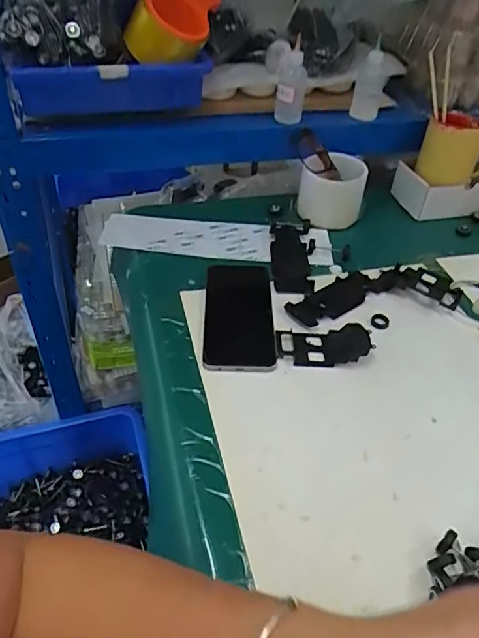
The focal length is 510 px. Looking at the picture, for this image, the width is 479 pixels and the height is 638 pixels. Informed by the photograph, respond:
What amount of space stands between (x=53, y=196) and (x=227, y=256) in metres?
0.342

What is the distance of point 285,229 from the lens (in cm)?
68.3

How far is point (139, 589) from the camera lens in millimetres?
283

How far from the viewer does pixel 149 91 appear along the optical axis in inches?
24.52

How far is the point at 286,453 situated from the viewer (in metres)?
0.440

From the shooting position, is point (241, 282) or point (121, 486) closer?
point (241, 282)

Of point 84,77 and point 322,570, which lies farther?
point 84,77

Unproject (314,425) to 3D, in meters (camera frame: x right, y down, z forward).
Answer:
(0.069, 0.097, 0.463)

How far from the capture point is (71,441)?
996 mm

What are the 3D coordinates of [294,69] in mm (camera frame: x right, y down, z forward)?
(71, -321, 652)

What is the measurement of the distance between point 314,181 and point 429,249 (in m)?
0.177

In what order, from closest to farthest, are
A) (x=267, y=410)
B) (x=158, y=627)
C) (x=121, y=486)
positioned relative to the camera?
(x=158, y=627) → (x=267, y=410) → (x=121, y=486)

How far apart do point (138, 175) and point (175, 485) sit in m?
0.641

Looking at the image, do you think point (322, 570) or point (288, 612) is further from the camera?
point (322, 570)

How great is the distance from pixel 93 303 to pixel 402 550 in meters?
0.650

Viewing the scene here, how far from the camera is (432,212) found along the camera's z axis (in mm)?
725

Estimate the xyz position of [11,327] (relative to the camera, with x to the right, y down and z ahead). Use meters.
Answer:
(-0.549, 0.020, 1.220)

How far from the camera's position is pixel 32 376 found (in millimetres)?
1184

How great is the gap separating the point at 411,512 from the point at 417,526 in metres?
0.012

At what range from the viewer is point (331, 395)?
0.489m

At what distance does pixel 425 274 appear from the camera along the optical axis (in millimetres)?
608

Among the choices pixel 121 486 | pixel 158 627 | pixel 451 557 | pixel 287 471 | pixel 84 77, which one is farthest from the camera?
pixel 121 486

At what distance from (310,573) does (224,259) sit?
38.2 cm
